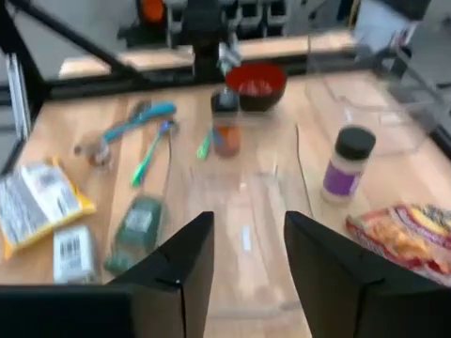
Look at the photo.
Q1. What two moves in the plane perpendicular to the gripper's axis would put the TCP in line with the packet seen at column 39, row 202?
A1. Move 0.261 meters left and 0.133 meters down.

